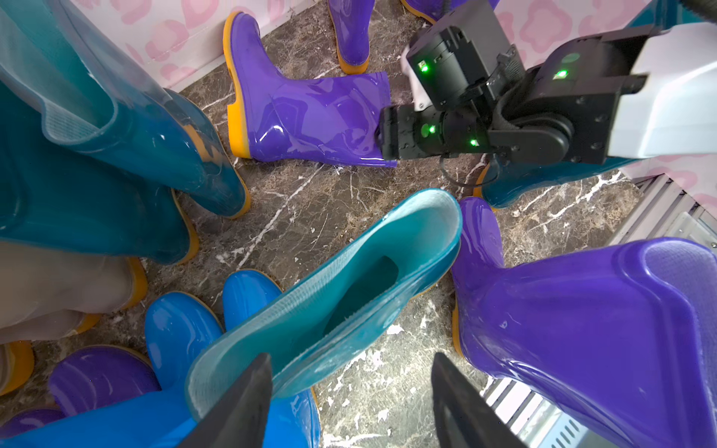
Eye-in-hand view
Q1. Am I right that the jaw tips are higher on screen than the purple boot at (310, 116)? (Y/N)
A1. N

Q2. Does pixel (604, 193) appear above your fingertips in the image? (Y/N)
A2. Y

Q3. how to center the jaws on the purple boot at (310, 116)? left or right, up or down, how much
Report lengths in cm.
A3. Left by 6.4 centimeters / up by 4.8 centimeters

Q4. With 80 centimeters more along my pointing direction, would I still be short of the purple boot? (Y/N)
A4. N

